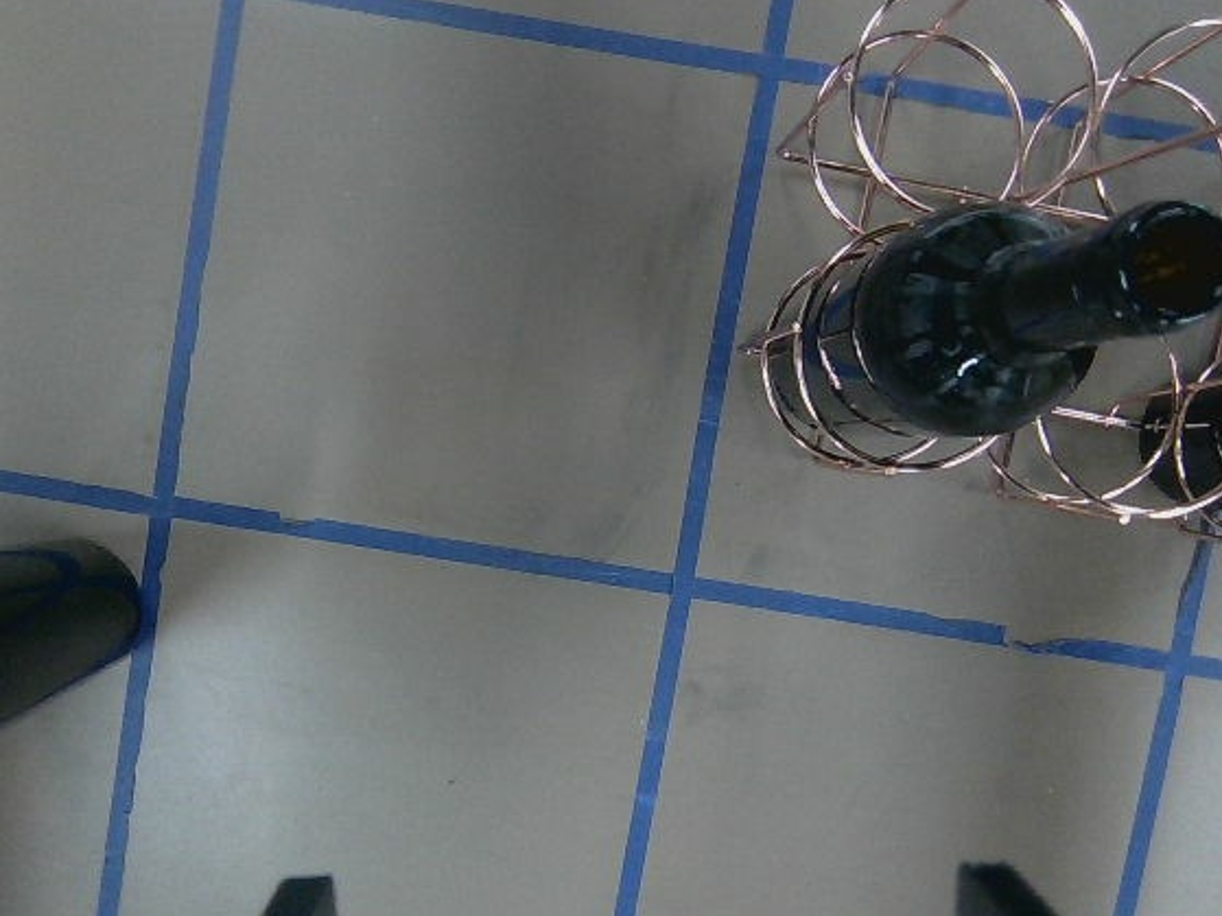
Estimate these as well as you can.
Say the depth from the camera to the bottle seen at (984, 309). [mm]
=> 281 millimeters
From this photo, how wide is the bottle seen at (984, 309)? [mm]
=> 57 millimeters
